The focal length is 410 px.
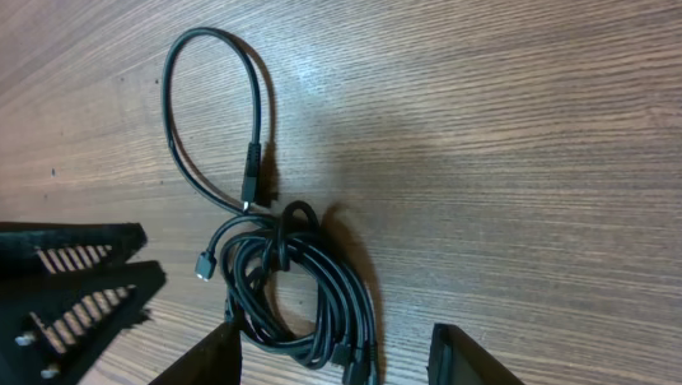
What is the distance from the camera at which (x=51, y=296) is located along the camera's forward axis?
0.178m

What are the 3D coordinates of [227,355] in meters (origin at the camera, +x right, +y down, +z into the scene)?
(-0.023, 0.032, 0.082)

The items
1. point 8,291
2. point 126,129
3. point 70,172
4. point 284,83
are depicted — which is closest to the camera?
point 8,291

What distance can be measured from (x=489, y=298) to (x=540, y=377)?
0.169 feet

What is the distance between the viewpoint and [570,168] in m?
0.204

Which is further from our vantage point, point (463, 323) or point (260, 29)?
point (260, 29)

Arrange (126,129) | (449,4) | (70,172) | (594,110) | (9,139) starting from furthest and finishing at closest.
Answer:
(9,139) → (70,172) → (126,129) → (449,4) → (594,110)

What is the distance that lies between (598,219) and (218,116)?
0.867 ft

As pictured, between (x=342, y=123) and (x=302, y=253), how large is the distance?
91 millimetres

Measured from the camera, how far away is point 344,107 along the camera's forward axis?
26.4 cm

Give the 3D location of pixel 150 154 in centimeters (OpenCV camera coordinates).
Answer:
(-17.5, -3.4, 37.8)

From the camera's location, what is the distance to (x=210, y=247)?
1.117 feet

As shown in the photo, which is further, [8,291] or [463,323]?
[463,323]

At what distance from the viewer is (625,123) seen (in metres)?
0.188

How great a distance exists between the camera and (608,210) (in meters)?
0.198

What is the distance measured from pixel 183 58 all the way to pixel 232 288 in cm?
18.8

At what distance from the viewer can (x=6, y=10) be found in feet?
1.539

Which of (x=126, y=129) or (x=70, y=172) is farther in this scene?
(x=70, y=172)

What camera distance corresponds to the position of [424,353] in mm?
268

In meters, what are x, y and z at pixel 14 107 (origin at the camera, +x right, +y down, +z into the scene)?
(-0.403, -0.105, 0.505)

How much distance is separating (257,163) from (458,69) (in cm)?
15.4

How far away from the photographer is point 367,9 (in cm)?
24.3

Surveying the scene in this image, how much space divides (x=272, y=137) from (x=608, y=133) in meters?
0.205
